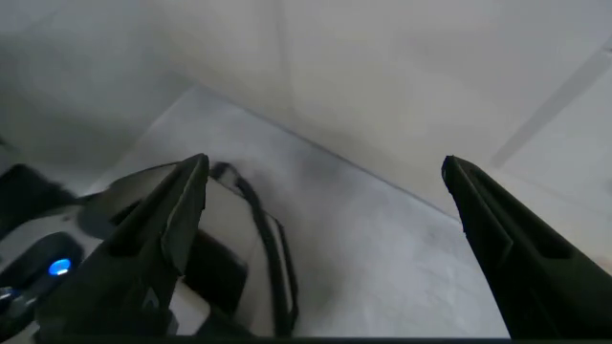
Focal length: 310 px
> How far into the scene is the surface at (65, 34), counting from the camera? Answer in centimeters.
66.9 centimeters.
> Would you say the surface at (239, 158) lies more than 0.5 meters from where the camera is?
Yes.
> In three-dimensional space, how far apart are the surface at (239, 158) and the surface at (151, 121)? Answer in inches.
12.5 inches.
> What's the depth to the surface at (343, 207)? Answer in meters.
0.798 meters.
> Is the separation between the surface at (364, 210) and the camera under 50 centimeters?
No.
